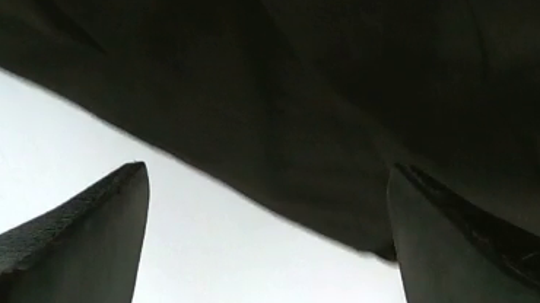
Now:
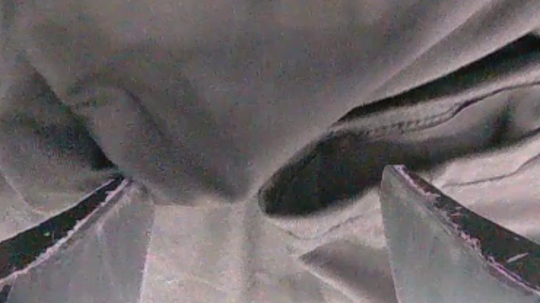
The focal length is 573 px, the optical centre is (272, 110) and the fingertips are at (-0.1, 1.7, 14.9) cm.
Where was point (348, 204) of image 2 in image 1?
out of view
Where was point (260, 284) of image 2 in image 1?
[288, 115]
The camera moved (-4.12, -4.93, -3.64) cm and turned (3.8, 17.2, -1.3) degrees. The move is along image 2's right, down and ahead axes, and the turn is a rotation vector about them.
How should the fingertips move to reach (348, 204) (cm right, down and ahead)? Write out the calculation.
Same point in image 1: out of view, so can't triangulate
Estimated depth ≈ 16.9 cm
Right of the camera = (x - centre x) * depth / focal length = (348 - 272) * 16.9 / 573 = 2.2 cm
Down from the camera = (y - centre y) * depth / focal length = (204 - 110) * 16.9 / 573 = 2.8 cm
From the fingertips = (right, down, depth) - fingertips = (2.2, 2.8, 16.9) - (-0.1, 1.7, 14.9) = (2.3, 1.1, 2.0) cm
Would closing now pinch that exact spot? no
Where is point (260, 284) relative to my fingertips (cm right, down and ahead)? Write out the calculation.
Same point in image 1: (288, 115)
Lens distortion: small
Without the rotation = (288, 115) rotated by (-3.8, -17.2, 1.3) degrees = (111, 153)
Disparity in x = 111 - 260 = -149 px
Pixels from centre = 111 - 272 = -161 px
Depth = (focal length * move right - pixels from centre * move ahead) / disparity = (573 * (-4.12) - (-161) * (-3.64)) / (-149) = (-2360.76 - 586.04) / (-149) = -2946.8 / (-149) = 19.8 cm
Right of the camera = (x - centre x) * depth / focal length = (260 - 272) * 19.8 / 573 = -0.4 cm
Down from the camera = (y - centre y) * depth / focal length = (284 - 110) * 19.8 / 573 = 6.0 cm
From the fingertips = (right, down, depth) - fingertips = (-0.4, 6.0, 19.8) - (-0.1, 1.7, 14.9) = (-0.3, 4.3, 4.9) cm
Would closing now pinch that exact spot? no
